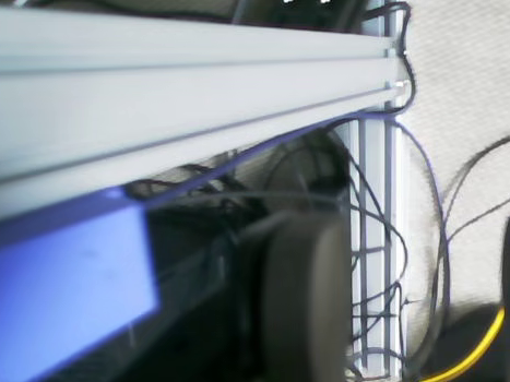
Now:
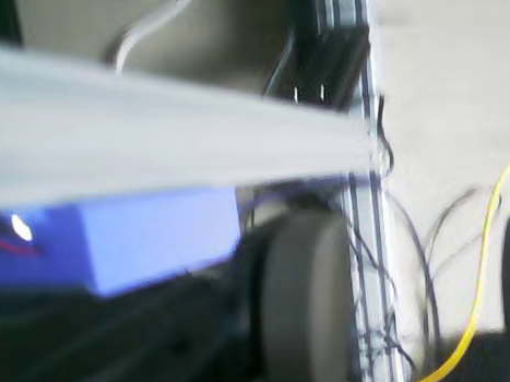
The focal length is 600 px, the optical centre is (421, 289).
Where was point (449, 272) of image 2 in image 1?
[470, 229]
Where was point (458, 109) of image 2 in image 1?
[507, 29]
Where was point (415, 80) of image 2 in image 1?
out of view
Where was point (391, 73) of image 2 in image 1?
out of view
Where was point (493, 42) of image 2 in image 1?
out of view
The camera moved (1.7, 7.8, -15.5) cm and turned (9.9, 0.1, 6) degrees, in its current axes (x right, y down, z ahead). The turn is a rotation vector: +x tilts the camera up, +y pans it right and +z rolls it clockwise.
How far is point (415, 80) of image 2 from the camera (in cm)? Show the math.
In image 1: out of view, so can't triangulate
Depth by eye ≈ 84.6 cm
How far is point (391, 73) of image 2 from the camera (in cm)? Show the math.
In image 1: out of view, so can't triangulate
Depth by eye ≈ 84.8 cm
